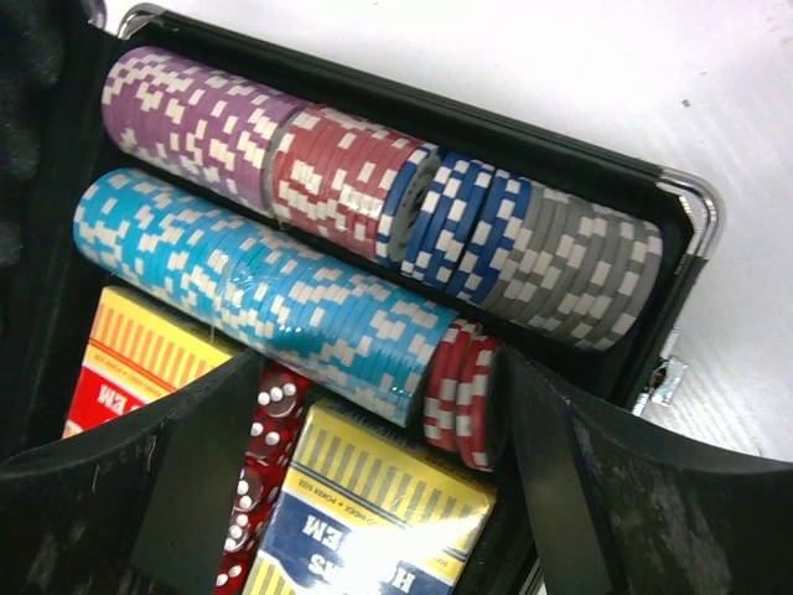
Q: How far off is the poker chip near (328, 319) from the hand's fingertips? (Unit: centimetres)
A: 2.1 cm
